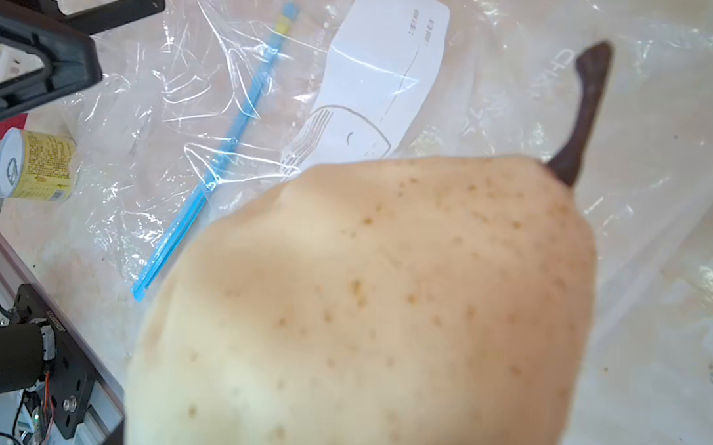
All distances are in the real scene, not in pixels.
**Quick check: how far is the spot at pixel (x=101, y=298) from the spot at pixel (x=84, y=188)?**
Best guess: 12.6 cm.

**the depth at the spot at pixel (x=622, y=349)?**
Depth: 21.6 cm.

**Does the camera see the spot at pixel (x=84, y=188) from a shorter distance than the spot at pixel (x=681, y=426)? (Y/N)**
N

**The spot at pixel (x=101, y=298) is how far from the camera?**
Roughly 44.4 cm.

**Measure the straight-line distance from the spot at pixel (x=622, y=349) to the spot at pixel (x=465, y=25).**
It's about 17.3 cm.

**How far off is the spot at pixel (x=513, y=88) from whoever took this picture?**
Its depth is about 24.2 cm.

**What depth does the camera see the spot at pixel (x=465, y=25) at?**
25.7 cm, roughly.

